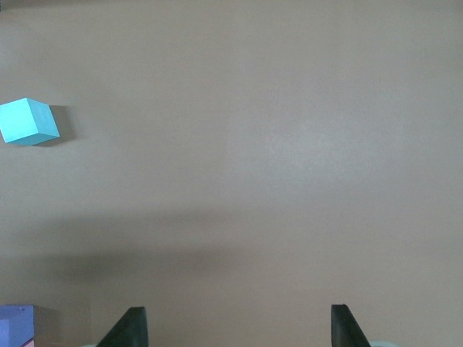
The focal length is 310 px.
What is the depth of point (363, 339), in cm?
11.7
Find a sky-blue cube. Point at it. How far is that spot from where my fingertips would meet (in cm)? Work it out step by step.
Where the fingertips would meet: pixel (240, 309), depth ≈ 16.4 cm
Sky-blue cube: pixel (27, 124), depth ≈ 51.4 cm
Ahead = object depth - fingertip depth = 51.4 - 16.4 = 35.0 cm
Right of the fingertips ≈ -37.5 cm
Down from the fingertips ≈ -17.7 cm
Straight-line distance = sqrt(ahead^2 + right^2 + down^2) = sqrt(35.0^2 + (-37.5)^2 + (-17.7)^2) = 54.3 cm
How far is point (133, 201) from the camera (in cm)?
58.7
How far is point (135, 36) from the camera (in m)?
0.568
